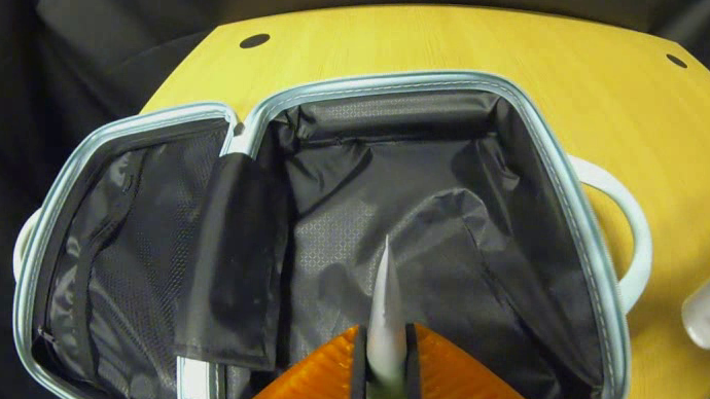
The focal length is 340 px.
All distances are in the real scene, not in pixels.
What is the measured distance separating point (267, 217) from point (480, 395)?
19.1cm

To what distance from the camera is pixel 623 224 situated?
0.232 metres

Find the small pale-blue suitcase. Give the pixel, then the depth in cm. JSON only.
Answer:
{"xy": [555, 169], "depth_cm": 18.9}

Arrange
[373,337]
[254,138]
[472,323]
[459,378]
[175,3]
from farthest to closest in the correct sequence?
[175,3]
[254,138]
[472,323]
[373,337]
[459,378]

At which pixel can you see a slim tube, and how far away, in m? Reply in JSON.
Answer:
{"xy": [385, 312], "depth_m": 0.119}

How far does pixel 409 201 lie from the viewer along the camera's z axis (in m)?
0.255

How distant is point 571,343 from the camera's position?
0.469 ft

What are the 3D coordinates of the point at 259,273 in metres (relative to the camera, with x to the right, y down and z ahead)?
(-0.063, 0.054, 0.205)

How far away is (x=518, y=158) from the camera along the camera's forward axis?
0.234 metres

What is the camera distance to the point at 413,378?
93 millimetres

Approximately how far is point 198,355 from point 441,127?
26.8cm

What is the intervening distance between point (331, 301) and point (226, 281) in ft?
0.254

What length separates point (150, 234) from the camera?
0.252 meters

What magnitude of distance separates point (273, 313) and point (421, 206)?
0.141 meters

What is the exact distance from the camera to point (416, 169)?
274 millimetres

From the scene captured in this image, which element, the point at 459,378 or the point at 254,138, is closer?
the point at 459,378

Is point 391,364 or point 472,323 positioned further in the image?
point 472,323

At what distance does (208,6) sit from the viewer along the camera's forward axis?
1.672 feet

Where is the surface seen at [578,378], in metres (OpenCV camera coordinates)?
(0.121, 0.117, 0.126)

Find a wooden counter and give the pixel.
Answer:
[690,127]
